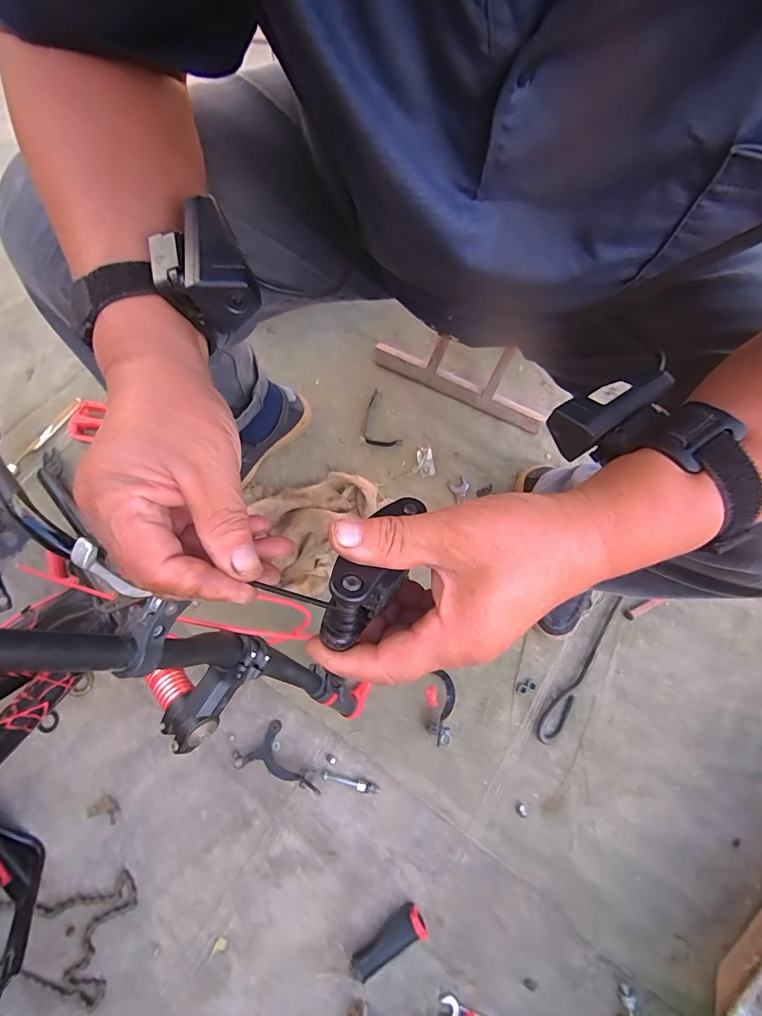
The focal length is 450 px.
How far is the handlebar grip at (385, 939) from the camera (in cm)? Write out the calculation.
Opposite edges: (349, 969), (422, 916)
True size: about 11.5 cm
Size in the image = sqrt((422 - 349)^2 + (969 - 916)^2) = 90 px
Distance = focal length * true size / size in the image = 450 * 11.5 / 90 = 57.5 cm
